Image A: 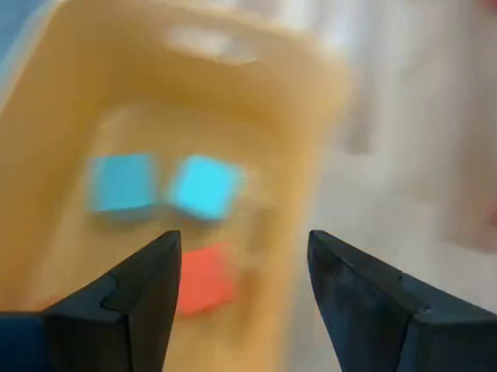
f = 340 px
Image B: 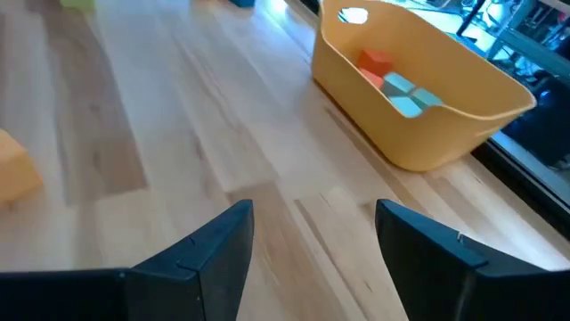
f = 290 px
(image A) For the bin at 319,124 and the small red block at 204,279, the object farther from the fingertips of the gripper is the bin.
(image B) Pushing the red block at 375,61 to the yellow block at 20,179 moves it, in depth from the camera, closer
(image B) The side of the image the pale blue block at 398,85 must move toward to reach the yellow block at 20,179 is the left.
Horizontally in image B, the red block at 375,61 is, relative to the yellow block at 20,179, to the right.
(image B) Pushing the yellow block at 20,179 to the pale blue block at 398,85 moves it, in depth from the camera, farther
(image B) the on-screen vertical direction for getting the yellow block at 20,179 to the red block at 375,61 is up
